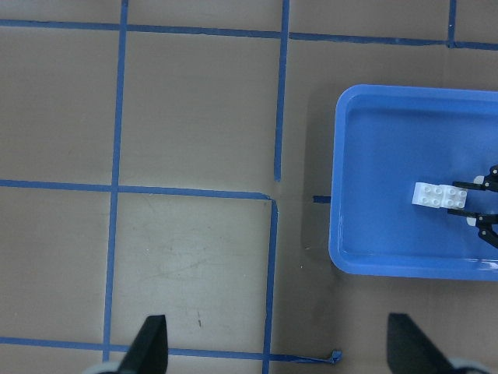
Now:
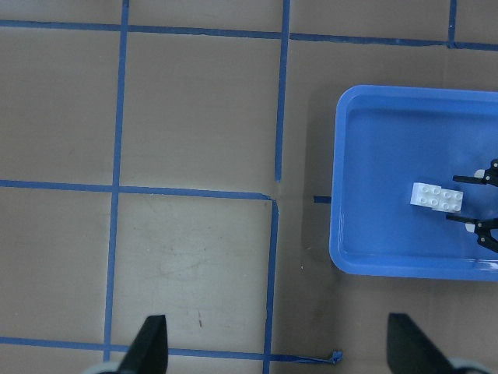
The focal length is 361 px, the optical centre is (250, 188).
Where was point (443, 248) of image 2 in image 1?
[443, 248]
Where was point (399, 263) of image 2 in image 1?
[399, 263]
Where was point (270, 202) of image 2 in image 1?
[269, 201]
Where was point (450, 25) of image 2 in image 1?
[450, 24]
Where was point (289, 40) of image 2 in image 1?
[289, 40]
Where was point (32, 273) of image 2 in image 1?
[31, 273]
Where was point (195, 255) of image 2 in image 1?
[195, 255]
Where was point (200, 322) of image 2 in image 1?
[199, 322]
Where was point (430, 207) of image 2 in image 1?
[432, 207]
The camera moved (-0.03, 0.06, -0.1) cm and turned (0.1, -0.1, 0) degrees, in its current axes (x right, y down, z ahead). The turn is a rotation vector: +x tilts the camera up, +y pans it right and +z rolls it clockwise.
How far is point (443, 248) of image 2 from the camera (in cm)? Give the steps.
Match in image 1: (443, 248)
Lens distortion: small
Without the rotation = (443, 248) rotated by (-0.1, 0.1, 0) degrees = (444, 249)
Shift in x = 444 - 443 = 1 px, too small to triangulate
Depth ≈ 53.6 cm
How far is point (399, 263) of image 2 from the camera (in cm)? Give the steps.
Match in image 1: (399, 263)
Lens distortion: small
Without the rotation = (399, 263) rotated by (-0.1, 0.1, 0) degrees = (400, 264)
Shift in x = 400 - 399 = 1 px, too small to triangulate
Depth ≈ 51.8 cm
